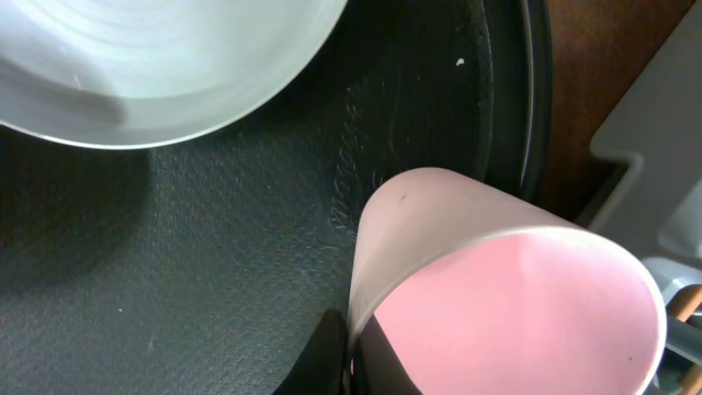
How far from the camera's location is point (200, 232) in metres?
0.161

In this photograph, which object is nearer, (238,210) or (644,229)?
(644,229)

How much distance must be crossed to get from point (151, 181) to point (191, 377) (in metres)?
0.095

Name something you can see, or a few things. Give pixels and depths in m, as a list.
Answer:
- pale plate (144, 66): 0.148 m
- round black tray (166, 286): 0.163 m
- dishwasher rack (647, 144): 0.144 m

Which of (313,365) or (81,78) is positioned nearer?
(313,365)

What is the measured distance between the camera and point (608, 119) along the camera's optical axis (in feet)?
0.559

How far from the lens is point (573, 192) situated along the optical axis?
175mm

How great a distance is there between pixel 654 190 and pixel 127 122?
0.678 ft

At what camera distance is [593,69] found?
170 millimetres

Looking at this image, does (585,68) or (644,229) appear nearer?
(644,229)

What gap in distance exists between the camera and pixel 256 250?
0.539 ft

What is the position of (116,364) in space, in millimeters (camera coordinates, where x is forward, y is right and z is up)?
(165, -108, -79)

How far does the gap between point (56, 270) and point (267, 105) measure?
0.120m

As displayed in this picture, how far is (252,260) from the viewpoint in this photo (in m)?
0.165

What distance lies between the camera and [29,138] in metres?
0.150

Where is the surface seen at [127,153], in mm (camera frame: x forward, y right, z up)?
(154, -96, 19)

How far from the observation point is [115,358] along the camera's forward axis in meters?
0.164

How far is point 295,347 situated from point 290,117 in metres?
0.108
